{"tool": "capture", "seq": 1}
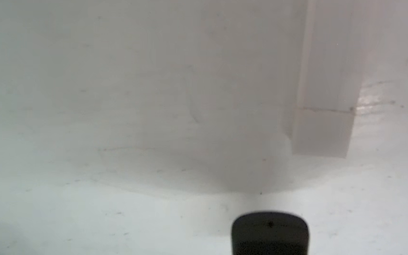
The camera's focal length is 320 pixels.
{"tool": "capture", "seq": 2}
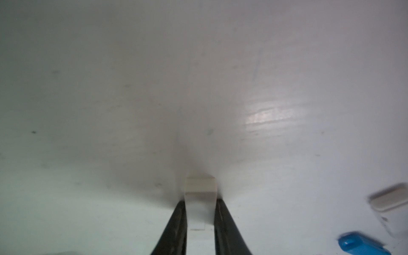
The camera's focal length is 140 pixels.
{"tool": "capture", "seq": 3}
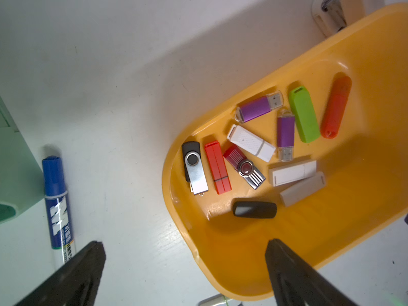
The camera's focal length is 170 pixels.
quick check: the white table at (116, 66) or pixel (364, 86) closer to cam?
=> the white table at (116, 66)
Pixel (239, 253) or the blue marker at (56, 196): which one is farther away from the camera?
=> pixel (239, 253)
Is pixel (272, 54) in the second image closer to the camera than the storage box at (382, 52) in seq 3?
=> yes
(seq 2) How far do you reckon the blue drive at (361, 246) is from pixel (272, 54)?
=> 16.6 cm
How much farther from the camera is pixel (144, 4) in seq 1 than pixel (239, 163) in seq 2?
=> 2.6 cm
